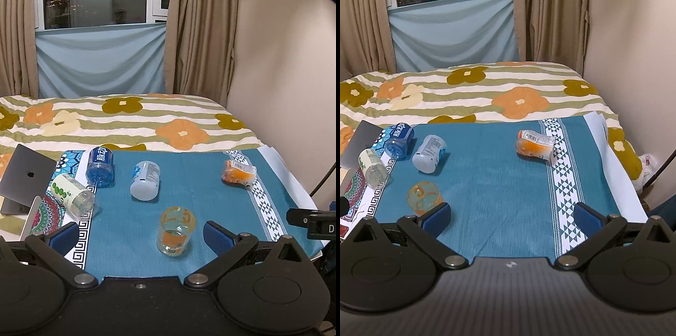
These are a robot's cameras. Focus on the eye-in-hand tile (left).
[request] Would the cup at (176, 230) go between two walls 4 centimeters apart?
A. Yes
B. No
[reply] B. No
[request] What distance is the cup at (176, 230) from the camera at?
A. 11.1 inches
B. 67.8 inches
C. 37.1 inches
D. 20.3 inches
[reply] A. 11.1 inches
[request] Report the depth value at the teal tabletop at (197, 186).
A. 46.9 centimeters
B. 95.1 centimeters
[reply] A. 46.9 centimeters
